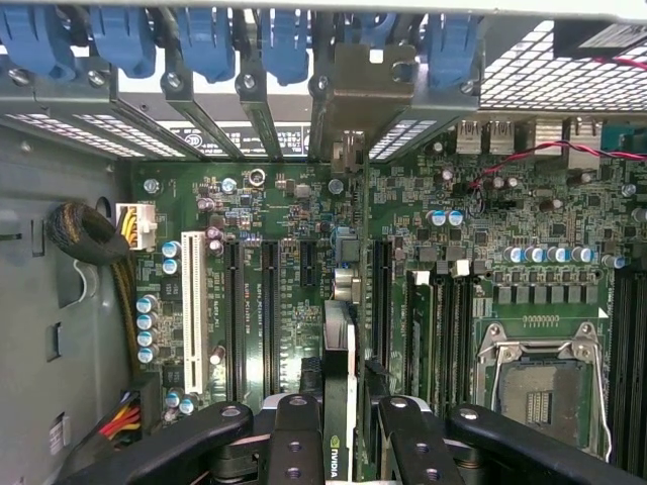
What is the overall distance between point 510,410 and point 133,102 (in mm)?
240

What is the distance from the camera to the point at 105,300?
7.70 inches

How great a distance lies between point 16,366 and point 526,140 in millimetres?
238

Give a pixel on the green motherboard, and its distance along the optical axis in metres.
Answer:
(272, 201), 0.215 metres

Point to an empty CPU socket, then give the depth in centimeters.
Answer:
[542, 389], 22.8 centimeters

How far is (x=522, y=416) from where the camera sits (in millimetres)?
228

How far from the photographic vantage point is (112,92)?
0.349 feet

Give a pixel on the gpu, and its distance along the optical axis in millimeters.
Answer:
(342, 363), 125 millimeters

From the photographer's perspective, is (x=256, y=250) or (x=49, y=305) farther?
(x=256, y=250)

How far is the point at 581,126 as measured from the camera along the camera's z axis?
0.627ft

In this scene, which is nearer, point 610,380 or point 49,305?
point 49,305

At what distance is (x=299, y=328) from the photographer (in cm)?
21.9

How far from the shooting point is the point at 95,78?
10.3 centimetres

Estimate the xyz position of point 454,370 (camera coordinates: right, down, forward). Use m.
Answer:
(0.075, 0.070, 0.225)

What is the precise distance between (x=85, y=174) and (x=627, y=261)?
28.7 cm

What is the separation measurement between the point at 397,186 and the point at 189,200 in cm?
11.3

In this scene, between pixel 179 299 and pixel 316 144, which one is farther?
pixel 179 299

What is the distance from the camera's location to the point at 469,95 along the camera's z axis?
110 millimetres

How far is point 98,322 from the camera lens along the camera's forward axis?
0.19 meters

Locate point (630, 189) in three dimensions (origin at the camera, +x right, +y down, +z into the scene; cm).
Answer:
(17.5, -3.3, 22.4)
